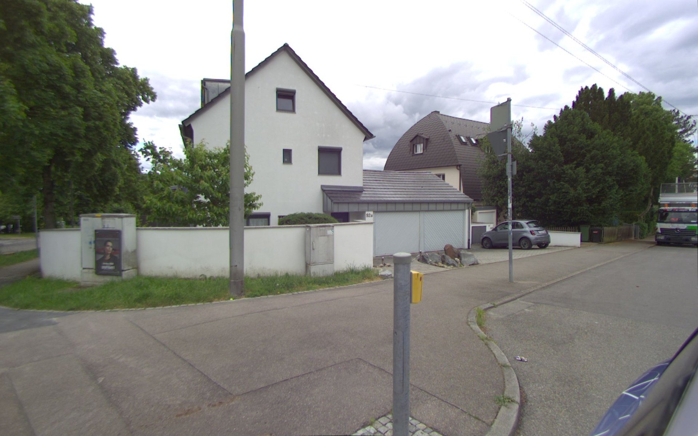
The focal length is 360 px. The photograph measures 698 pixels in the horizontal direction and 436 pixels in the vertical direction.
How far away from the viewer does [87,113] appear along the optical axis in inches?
457

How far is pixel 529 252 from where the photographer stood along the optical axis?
1559cm

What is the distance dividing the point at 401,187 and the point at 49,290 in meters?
15.6

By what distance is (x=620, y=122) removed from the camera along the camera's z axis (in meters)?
28.4

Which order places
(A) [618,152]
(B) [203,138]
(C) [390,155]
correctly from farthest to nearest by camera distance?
(C) [390,155]
(A) [618,152]
(B) [203,138]

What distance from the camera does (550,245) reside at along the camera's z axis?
1945 cm

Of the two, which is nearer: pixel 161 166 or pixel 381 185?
pixel 161 166

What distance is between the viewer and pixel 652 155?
2494 cm

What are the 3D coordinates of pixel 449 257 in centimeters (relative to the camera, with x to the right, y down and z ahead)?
(307, 124, 1055)

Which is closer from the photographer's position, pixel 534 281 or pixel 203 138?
pixel 534 281

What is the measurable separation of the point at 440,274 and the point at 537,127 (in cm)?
2205

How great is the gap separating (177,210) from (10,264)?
29.5 feet

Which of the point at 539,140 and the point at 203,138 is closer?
the point at 203,138

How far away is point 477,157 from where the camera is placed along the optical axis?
89.0 ft

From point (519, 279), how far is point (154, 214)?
9.52 meters

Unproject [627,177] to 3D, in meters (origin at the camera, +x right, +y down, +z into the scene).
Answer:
(17.25, -2.13, 21.96)

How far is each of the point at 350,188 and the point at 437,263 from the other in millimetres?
7644

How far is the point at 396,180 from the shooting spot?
20417mm

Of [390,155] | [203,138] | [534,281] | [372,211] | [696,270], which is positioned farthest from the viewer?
[390,155]

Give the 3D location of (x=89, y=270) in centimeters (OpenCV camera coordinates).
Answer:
(-531, 115, 752)

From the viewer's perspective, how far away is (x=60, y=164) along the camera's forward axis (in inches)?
911

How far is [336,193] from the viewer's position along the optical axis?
16.7 metres

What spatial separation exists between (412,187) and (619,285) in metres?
12.0
